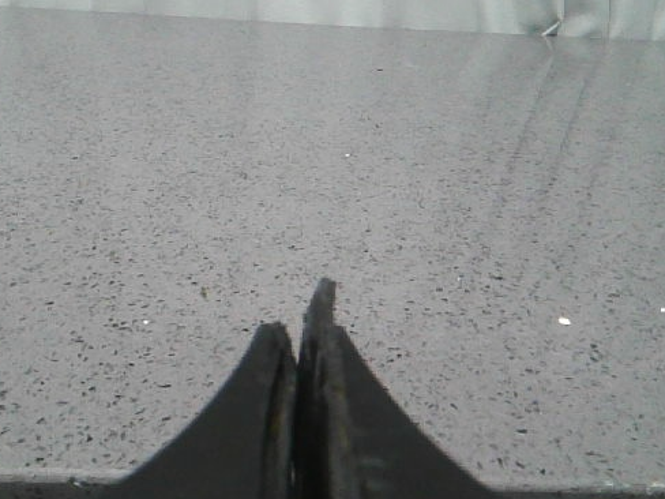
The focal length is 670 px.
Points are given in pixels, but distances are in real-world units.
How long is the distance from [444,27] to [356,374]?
2.387 ft

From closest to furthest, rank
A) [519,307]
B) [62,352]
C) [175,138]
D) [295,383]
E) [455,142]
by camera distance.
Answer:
[295,383] < [62,352] < [519,307] < [175,138] < [455,142]

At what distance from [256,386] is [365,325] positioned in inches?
6.44

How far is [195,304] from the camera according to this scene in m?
0.259

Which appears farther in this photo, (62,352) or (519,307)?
(519,307)

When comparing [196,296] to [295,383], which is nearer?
[295,383]

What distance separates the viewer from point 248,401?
8.9cm

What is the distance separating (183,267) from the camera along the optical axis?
0.281 m

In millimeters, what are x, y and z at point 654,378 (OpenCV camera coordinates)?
(112, 45, 242)

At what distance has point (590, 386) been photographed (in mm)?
235

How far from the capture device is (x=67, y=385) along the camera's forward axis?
8.49 inches

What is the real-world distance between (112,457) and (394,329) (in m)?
0.110

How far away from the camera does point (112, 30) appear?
0.655 m

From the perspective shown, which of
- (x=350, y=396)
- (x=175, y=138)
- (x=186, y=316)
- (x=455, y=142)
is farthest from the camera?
(x=455, y=142)

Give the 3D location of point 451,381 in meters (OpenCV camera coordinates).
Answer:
(0.040, 0.045, 0.232)

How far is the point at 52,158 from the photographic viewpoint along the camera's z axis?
0.370 meters

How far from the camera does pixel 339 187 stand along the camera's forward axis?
36.4 centimetres

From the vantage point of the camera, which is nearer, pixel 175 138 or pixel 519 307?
pixel 519 307

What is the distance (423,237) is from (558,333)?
0.268 feet

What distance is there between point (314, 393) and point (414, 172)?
0.986ft

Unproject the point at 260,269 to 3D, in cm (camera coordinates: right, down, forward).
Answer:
(-3.1, 0.8, 28.5)

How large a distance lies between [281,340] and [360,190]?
0.256 metres

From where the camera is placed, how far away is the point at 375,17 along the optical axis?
0.750m
